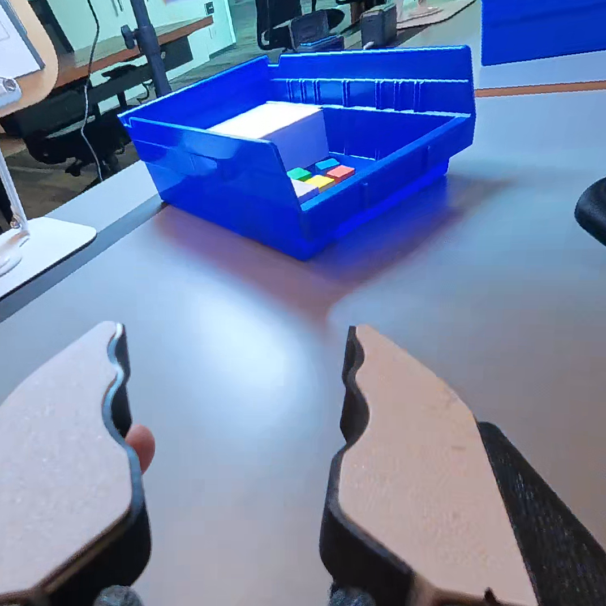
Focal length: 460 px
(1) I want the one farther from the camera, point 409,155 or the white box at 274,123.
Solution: white box at 274,123
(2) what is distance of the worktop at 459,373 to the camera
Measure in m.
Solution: 0.269
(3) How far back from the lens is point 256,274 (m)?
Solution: 0.392
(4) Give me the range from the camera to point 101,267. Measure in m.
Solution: 0.449
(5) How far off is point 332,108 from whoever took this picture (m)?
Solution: 0.551
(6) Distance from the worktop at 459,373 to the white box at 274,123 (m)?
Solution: 0.375
